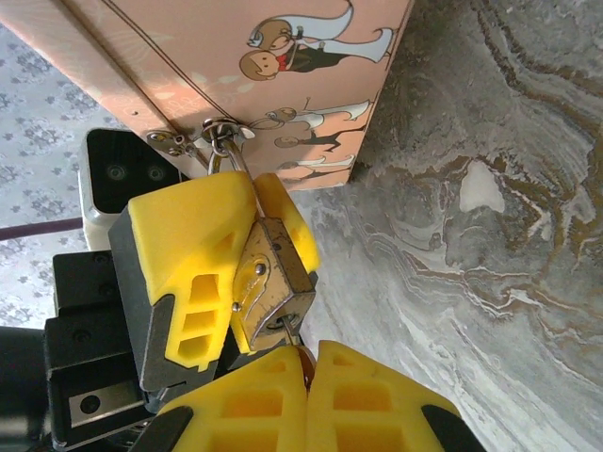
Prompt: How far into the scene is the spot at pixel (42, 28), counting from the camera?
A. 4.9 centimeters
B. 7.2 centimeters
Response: B

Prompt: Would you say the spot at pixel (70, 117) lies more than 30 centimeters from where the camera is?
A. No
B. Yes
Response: B

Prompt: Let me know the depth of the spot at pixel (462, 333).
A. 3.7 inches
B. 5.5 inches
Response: B

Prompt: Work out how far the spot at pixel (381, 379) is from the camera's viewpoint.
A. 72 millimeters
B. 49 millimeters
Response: A

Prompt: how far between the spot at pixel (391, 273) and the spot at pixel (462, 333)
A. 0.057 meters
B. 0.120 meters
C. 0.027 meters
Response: A

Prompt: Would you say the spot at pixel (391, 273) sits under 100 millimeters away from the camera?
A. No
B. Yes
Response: A

